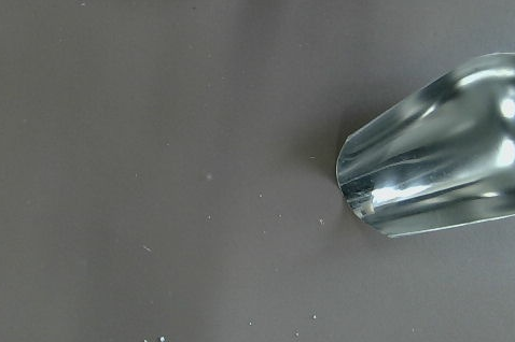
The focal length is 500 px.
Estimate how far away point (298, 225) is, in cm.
33.6
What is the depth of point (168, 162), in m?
0.34
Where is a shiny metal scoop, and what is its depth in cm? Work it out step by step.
Pixel: (456, 146)
Edges: (445, 74), (472, 223)
Size in pixels = √((472 - 445)² + (223 - 74)²) = 151 px
Real size ≈ 9.5 cm
Distance = focal length × real size / size in pixels = 500 × 9.5 / 151 = 31.5 cm
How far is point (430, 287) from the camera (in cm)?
33.2
